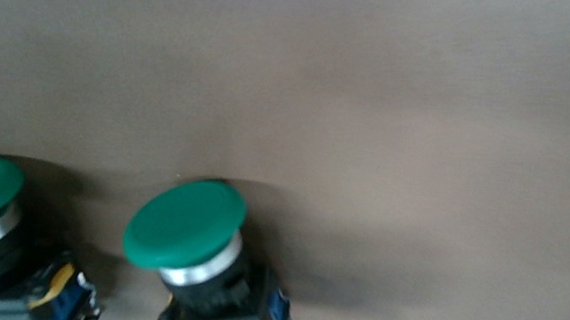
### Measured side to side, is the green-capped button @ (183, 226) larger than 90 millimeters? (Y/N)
N.

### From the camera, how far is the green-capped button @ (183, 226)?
Looks like 137 millimeters.

